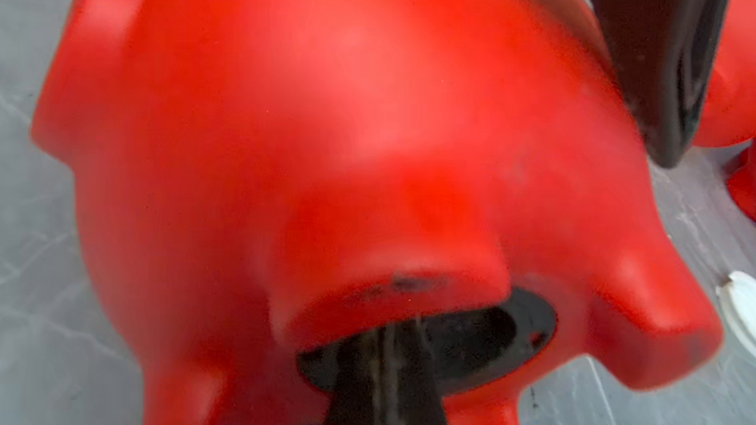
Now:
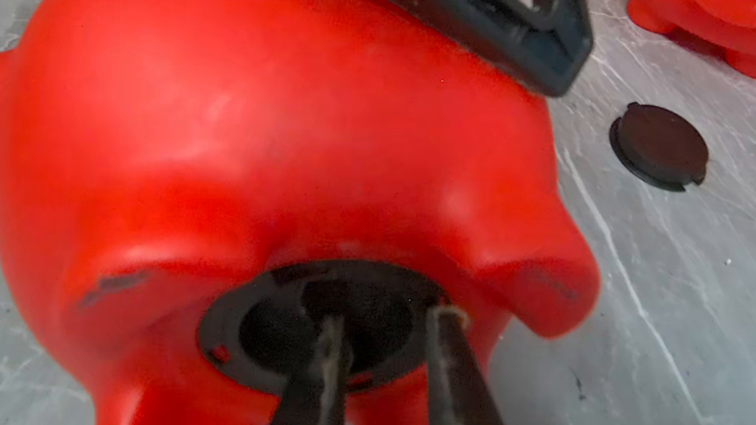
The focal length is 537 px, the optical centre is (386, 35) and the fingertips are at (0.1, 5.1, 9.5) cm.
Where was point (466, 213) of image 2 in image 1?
[636, 269]
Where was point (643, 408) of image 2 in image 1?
[579, 422]
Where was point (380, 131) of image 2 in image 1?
[594, 176]
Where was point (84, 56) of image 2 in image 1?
[320, 2]
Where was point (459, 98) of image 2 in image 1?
[629, 156]
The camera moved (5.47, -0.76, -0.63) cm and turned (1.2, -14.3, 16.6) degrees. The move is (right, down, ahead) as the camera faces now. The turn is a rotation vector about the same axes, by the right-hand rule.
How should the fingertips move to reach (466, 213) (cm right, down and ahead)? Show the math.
Same point in image 1: (636, 269)
Lens distortion: small
Corrected for the turn = (636, 269) rotated by (-1.2, 14.3, -16.6) degrees = (902, 209)
Disparity in x = 902 - 466 = 436 px
Pixels from centre = 902 - 386 = 516 px
Depth = (focal length * move right - pixels from centre * move ahead) / disparity = (537 * 5.47 - 516 * (-0.63)) / 436 = (2937.39 - (-325.08)) / 436 = 3262.47 / 436 = 7.5 cm
Right of the camera: about 1.1 cm
Down from the camera: about 2.3 cm
Offset = (right, down, depth) - fingertips = (1.1, 2.3, 7.5) - (0.1, 5.1, 9.5) = (1.0, -2.8, -2.0) cm
Between the fingers? no
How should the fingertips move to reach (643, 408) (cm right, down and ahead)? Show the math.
Same point in image 1: (579, 422)
Lens distortion: small
Corrected for the turn = (579, 422) rotated by (-1.2, 14.3, -16.6) degrees = (885, 400)
Disparity in x = 885 - 643 = 242 px
Pixels from centre = 885 - 386 = 499 px
Depth = (focal length * move right - pixels from centre * move ahead) / disparity = (537 * 5.47 - 499 * (-0.63)) / 242 = (2937.39 - (-314.37)) / 242 = 3251.76 / 242 = 13.4 cm
Right of the camera: about 6.4 cm
Down from the camera: about 8.7 cm
Offset = (right, down, depth) - fingertips = (6.4, 8.7, 13.4) - (0.1, 5.1, 9.5) = (6.3, 3.6, 3.9) cm
Between the fingers? no
